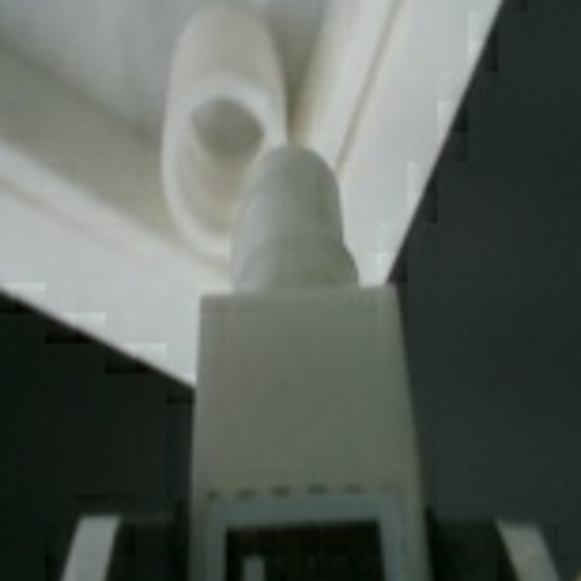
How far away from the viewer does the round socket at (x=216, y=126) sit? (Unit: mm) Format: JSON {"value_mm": 168}
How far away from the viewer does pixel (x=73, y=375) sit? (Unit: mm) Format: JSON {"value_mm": 211}
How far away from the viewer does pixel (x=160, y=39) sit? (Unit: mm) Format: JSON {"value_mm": 162}
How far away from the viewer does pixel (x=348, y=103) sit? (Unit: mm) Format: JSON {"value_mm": 146}
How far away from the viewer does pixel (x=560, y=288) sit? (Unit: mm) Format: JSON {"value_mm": 207}
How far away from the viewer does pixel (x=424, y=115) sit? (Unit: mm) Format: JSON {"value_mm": 149}
